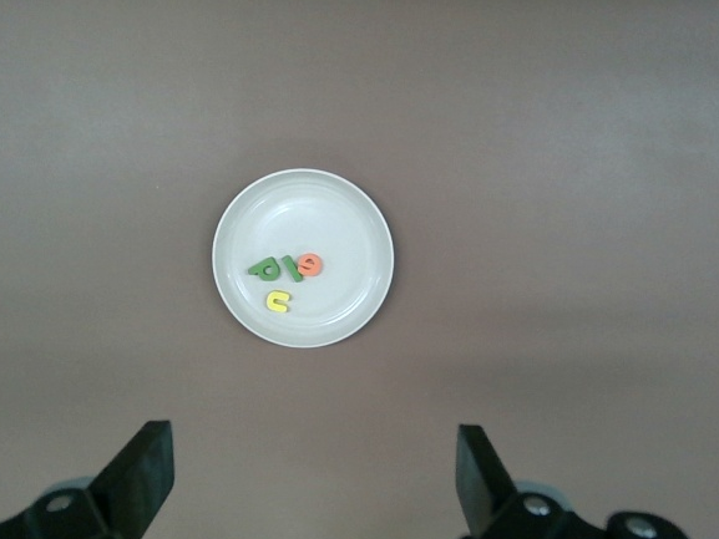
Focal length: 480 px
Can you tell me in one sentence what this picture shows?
A white plate holding a few small, colorful letter-shaped pieces sits on a plain greyish-brown surface, with two dark gripper fingers reaching in from the bottom edge.
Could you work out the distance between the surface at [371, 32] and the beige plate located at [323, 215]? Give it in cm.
~20.5 centimetres
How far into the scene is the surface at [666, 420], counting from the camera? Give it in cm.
~58.1 centimetres
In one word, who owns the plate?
Unknown
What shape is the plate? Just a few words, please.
Round, like a circle
